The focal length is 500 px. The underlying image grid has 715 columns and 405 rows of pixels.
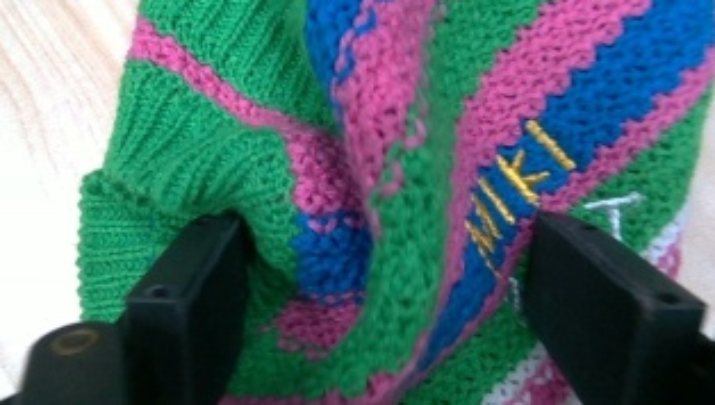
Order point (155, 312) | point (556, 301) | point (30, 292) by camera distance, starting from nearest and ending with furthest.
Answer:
point (155, 312) → point (556, 301) → point (30, 292)

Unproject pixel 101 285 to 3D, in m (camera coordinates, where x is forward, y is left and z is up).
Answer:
(0.095, 0.050, -0.016)

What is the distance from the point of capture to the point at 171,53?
0.090 metres

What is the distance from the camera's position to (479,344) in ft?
0.291

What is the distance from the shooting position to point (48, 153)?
0.114 m

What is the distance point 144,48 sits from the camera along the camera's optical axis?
0.090m

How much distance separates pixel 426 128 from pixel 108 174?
0.061 metres

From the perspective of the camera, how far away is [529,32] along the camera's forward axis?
0.086 meters

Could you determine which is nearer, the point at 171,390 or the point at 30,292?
the point at 171,390

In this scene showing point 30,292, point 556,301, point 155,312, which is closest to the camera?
point 155,312

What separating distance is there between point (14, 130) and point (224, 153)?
70 millimetres

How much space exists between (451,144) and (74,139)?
90mm

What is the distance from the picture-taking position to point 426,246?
67 mm

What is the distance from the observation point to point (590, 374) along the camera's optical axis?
71mm

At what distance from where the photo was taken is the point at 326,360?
7.6 cm

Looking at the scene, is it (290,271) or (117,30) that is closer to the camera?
(290,271)

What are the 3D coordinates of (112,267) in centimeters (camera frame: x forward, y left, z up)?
(9.5, 4.8, -1.3)

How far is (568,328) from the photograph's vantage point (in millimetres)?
77

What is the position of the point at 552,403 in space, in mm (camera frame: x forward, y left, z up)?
(87, -34, -35)

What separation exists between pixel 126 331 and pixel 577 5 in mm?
86

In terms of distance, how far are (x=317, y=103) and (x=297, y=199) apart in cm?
1.9

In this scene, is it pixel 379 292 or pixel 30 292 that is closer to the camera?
pixel 379 292

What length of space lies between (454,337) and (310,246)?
0.094ft
